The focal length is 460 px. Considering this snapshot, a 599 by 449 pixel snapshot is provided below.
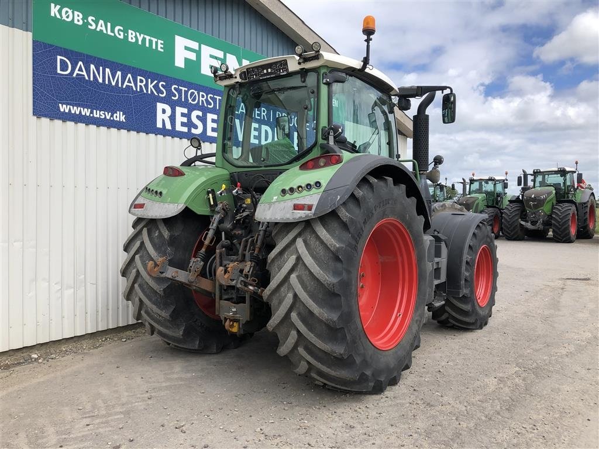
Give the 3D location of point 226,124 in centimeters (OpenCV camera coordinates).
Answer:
(-68, -93, 427)

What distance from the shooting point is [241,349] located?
14.4 ft

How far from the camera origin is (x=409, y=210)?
12.1 feet

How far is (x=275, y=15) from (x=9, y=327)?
5.43m

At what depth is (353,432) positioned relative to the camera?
276 cm

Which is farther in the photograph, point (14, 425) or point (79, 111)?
point (79, 111)

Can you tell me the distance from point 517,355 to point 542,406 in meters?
1.16

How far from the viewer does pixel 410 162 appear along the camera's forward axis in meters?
4.77

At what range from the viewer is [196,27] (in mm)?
6043

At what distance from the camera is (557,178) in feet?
58.6

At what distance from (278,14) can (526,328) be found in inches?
217

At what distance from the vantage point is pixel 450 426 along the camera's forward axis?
2846 mm

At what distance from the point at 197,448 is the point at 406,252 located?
2190 millimetres

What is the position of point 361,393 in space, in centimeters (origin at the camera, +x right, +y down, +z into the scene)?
(45, 122, 330)

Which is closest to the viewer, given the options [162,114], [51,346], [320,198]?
[320,198]

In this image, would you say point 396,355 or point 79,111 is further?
point 79,111

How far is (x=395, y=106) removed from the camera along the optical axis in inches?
183

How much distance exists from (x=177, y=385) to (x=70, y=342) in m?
1.87

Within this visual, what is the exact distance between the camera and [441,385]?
3.49 metres

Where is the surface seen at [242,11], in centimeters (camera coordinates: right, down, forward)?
(-84, -312, 671)

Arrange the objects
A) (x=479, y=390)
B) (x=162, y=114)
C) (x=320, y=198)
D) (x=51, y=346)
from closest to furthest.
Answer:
(x=320, y=198)
(x=479, y=390)
(x=51, y=346)
(x=162, y=114)

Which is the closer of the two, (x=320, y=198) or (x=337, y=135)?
(x=320, y=198)

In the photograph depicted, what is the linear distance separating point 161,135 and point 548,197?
50.2 feet
